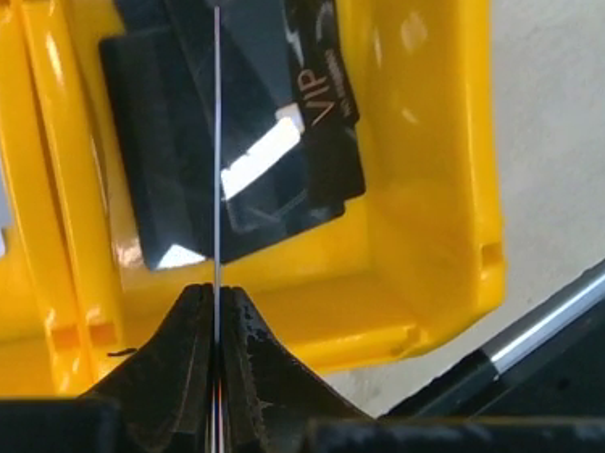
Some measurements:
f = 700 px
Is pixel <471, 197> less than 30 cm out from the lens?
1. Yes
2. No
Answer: 1
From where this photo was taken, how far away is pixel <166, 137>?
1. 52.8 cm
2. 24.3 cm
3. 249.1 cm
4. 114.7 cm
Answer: 2
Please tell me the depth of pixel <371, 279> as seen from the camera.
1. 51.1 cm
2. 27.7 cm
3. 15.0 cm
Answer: 2
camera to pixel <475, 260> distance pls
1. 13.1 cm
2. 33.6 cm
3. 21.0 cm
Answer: 3
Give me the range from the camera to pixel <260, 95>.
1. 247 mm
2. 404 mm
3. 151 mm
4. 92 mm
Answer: 1
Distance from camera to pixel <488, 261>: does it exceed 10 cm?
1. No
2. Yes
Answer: 2
